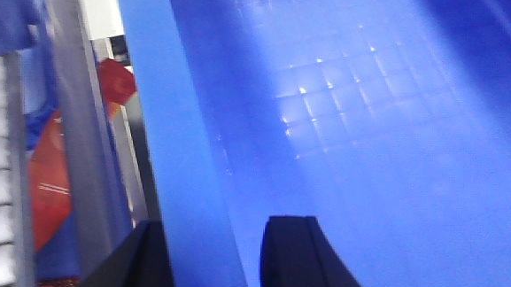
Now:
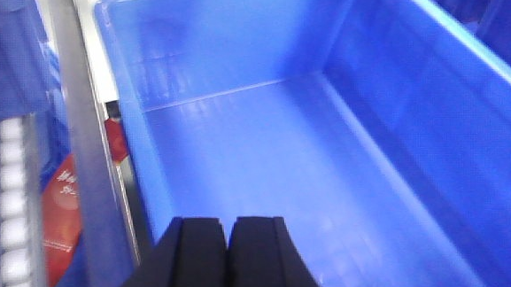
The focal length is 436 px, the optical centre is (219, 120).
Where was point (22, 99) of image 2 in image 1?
[2, 35]
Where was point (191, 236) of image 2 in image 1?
on the gripper
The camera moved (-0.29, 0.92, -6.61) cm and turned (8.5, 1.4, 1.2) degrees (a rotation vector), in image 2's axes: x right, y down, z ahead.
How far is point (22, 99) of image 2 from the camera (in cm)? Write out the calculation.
In image 1: (2, 35)
Lens distortion: small
With the camera's turn undone = (2, 35) rotated by (-8.5, -1.4, -1.2) degrees = (-9, 105)
Parallax in x = -9 - 22 = -31 px
Pixels from centre = -9 - 219 = -228 px
Depth = (focal length * move right - pixels from centre * move ahead) / parallax = (436 * (-0.29) - (-228) * (-6.61)) / (-31) = (-126.44 - 1507.08) / (-31) = -1633.52 / (-31) = 52.7 cm
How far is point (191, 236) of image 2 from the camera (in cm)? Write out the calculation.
In image 1: it moves with the camera, so can't triangulate
Estimated depth: about 10.9 cm
